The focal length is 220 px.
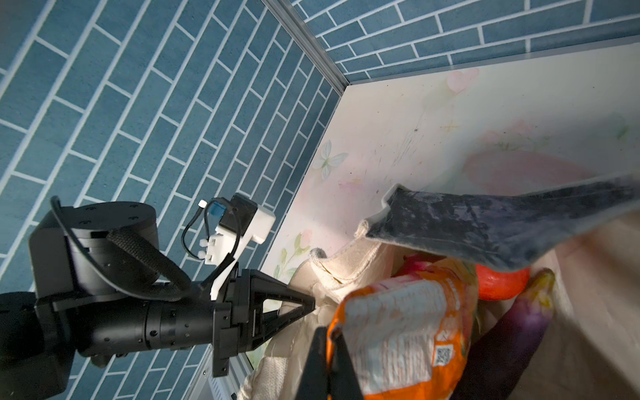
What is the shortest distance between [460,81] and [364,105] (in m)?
0.215

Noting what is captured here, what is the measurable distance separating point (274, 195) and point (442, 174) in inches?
17.30

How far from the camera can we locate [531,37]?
1.171 feet

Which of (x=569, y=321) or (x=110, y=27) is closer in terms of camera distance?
(x=569, y=321)

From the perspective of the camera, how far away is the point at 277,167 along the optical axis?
63.9 cm

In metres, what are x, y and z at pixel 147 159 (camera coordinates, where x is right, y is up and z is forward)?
(-0.355, 0.093, 0.448)

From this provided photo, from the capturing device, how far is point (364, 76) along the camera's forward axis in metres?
0.628

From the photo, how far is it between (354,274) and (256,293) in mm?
99

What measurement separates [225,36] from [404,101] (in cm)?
40.7

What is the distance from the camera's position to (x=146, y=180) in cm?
45.6

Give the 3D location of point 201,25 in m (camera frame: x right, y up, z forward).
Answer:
(-0.249, 0.345, 0.451)

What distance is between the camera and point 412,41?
461 mm

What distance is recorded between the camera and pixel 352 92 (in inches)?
24.44

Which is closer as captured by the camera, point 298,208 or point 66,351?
point 66,351

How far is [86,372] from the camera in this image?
0.474m

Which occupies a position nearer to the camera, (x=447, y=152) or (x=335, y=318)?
(x=335, y=318)

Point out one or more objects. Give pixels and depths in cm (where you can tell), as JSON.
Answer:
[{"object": "orange fruit", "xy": [502, 284], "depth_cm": 22.5}, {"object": "purple eggplant", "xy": [512, 329], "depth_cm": 22.1}, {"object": "orange candy packet", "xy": [409, 322]}]

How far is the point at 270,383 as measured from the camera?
22.3 cm
